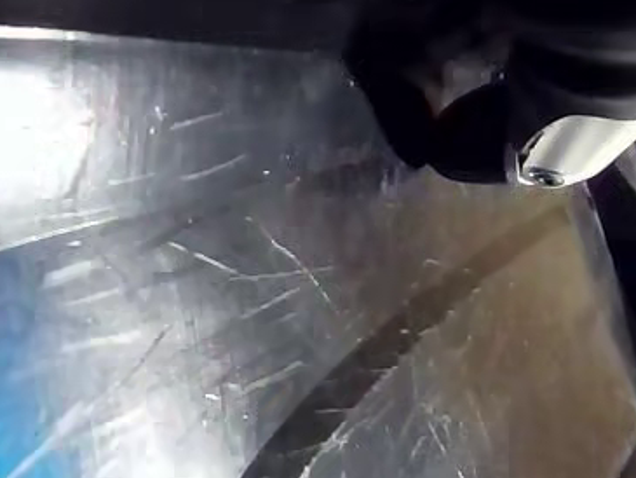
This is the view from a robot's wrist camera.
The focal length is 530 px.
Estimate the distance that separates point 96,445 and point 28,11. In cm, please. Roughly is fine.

6 centimetres

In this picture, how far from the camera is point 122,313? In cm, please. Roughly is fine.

8 centimetres

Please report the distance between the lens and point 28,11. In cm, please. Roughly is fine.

7 centimetres

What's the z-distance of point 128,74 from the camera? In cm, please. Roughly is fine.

8 centimetres

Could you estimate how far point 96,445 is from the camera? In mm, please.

74 millimetres

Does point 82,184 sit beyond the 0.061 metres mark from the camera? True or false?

true

